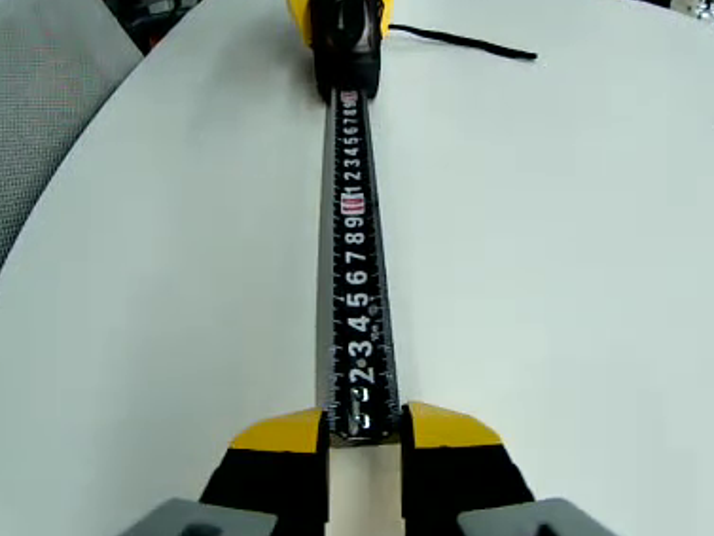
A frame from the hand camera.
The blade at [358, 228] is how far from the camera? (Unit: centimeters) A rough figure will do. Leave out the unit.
17

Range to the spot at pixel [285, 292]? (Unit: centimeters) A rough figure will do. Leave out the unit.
17

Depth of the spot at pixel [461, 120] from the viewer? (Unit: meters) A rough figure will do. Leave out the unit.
0.24

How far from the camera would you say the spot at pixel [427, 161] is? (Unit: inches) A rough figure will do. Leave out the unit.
8

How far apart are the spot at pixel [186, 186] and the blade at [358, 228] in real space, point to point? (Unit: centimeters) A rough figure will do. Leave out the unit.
11

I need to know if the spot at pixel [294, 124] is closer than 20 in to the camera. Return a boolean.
True

